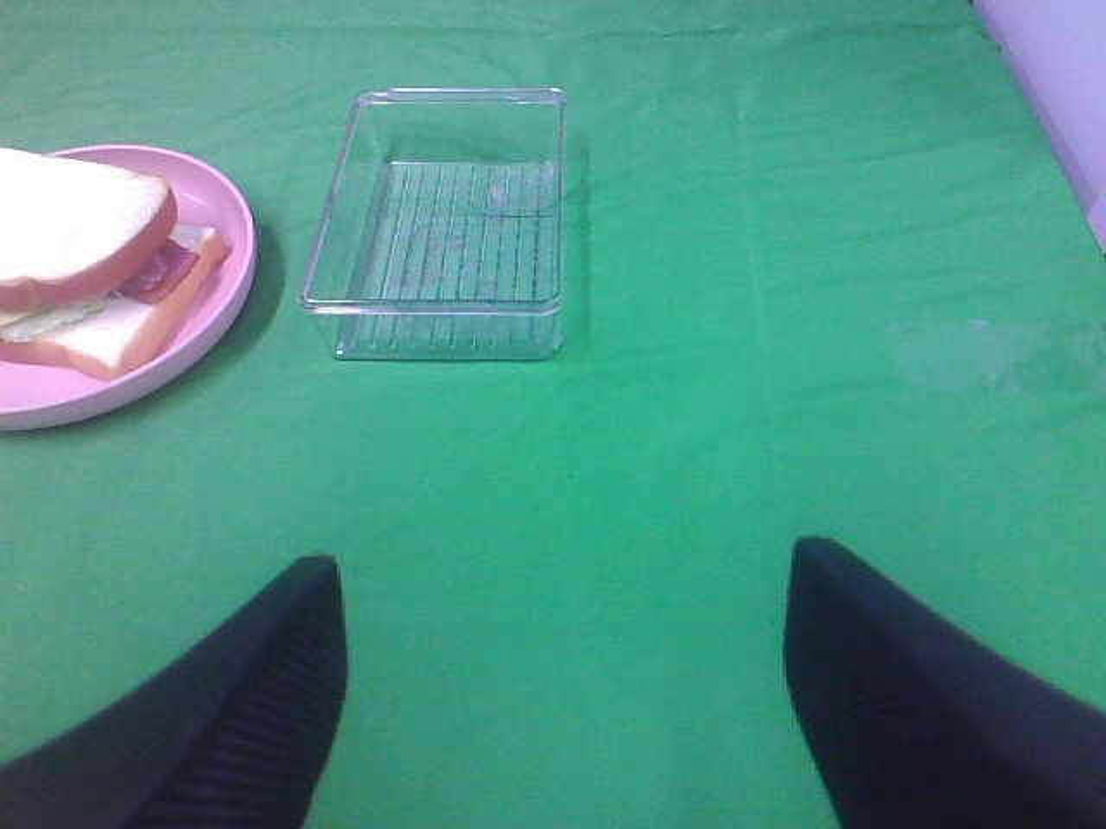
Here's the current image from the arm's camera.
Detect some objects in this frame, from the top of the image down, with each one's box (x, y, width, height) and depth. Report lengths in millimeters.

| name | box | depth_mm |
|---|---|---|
| pink plate | [0, 145, 256, 285] | 441 |
| sandwich | [0, 149, 228, 231] | 432 |

